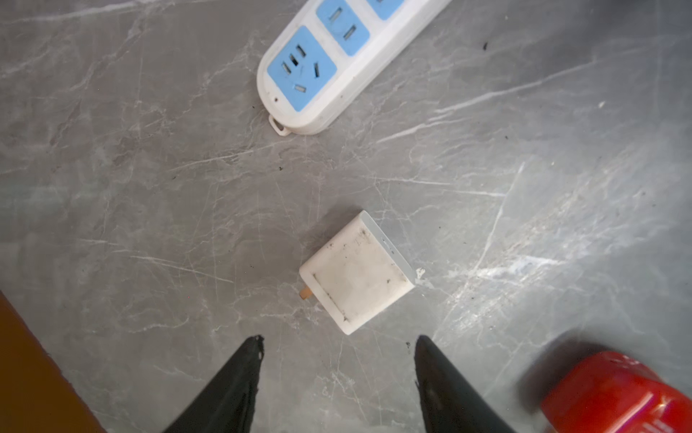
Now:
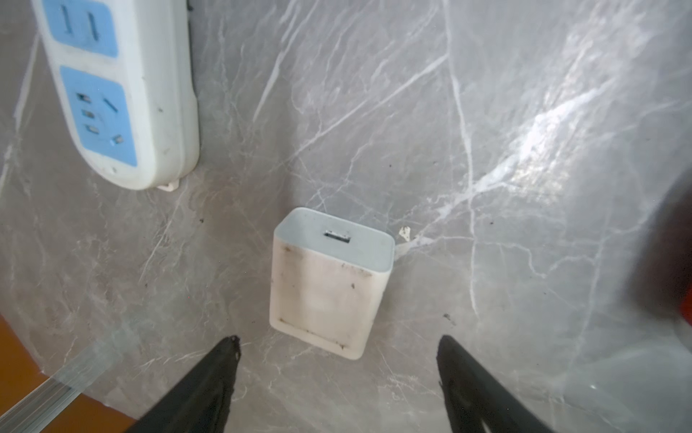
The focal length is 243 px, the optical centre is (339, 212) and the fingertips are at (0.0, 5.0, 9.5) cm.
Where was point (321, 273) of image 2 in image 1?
[374, 260]
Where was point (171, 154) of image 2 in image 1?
[320, 121]
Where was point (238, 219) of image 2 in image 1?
[311, 187]
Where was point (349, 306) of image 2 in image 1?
[374, 292]
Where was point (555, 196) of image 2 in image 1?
[512, 304]
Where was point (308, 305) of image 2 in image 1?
[346, 275]
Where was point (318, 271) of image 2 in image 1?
[373, 258]
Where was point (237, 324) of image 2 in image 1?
[235, 260]
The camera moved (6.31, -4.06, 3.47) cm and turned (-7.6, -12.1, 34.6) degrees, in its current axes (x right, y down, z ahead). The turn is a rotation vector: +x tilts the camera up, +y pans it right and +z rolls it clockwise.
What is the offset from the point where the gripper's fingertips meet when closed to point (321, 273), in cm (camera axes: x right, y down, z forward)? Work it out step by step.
Match in image 1: (374, 260)
Lens distortion: small
Corrected for the turn = (374, 260) rotated by (7.6, 12.1, -34.6) degrees = (438, 186)
Shift in x = 438 − 321 = 117 px
Pixels from centre = 438 − 339 = 99 px
Depth = (focal length × move right − pixels from centre × move ahead) ÷ shift = (243 × 6.31 − 99 × 3.47) ÷ 117 = (1533.33 − 343.53) ÷ 117 = 1189.8 ÷ 117 = 10.2 cm
Right of the camera ≈ -0.7 cm
Down from the camera ≈ 2.4 cm
Offset = (right, down, depth) − fingertips = (-0.7, 2.4, 10.2) − (0.0, 5.0, 9.5) = (-0.7, -2.6, 0.7) cm
If I closed now, would that point be between the fingertips? no
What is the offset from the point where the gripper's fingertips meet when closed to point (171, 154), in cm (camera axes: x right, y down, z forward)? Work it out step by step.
Match in image 1: (320, 121)
Lens distortion: small
Corrected for the turn = (320, 121) rotated by (7.6, 12.1, -34.6) degrees = (309, 99)
Shift in x = 309 − 171 = 138 px
Pixels from centre = 309 − 339 = -30 px
Depth = (focal length × move right − pixels from centre × move ahead) ÷ shift = (243 × 6.31 − (-30) × 3.47) ÷ 138 = (1533.33 − (-104.1)) ÷ 138 = 1637.43 ÷ 138 = 11.9 cm
Right of the camera ≈ -8.3 cm
Down from the camera ≈ -2.6 cm
Offset = (right, down, depth) − fingertips = (-8.3, -2.6, 11.9) − (0.0, 5.0, 9.5) = (-8.3, -7.6, 2.4) cm
If I closed now, would that point be between the fingertips? no
